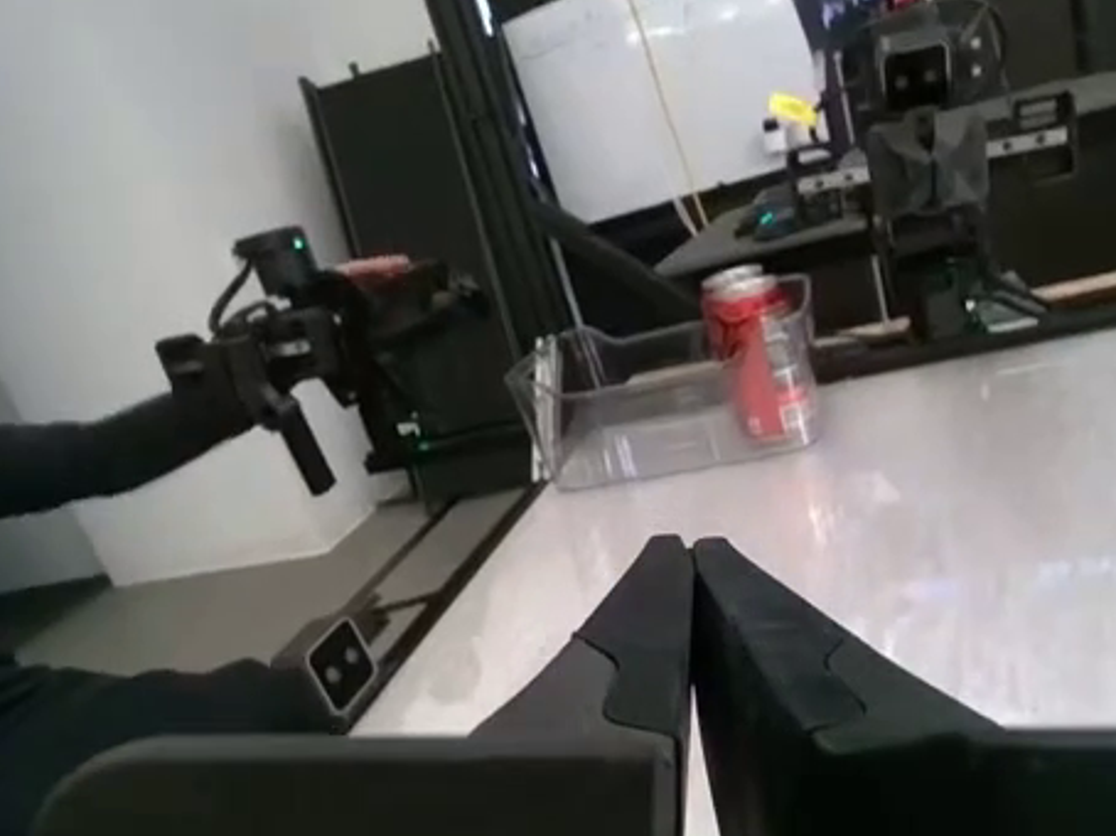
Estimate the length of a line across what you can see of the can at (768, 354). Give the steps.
True size ~ 6.4 cm
Endpoints: (725, 370), (804, 341)
Size in pixels = sqrt((804 - 725)**2 + (370 - 341)**2) = 84 px
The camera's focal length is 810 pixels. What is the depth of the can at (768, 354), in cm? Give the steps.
Distance = focal length * true size / size in pixels = 810 * 6.4 / 84 = 61.7 cm
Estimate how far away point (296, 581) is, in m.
2.93
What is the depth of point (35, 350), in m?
3.07
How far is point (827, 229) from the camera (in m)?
1.25
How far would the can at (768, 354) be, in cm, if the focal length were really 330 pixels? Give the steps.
Distance = focal length * true size / size in pixels = 330 * 6.4 / 84 = 25.1 cm
